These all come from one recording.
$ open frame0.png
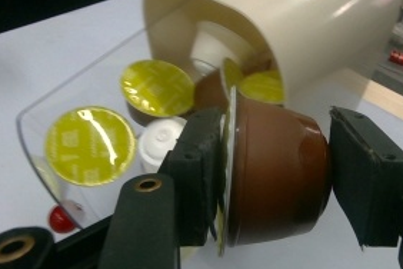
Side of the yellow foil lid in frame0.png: left.
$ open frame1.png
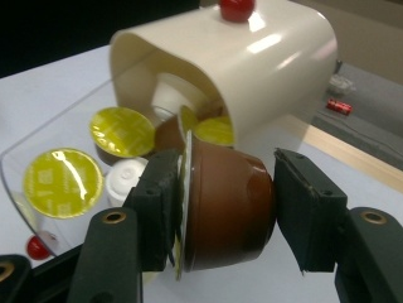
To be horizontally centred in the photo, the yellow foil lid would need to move right.
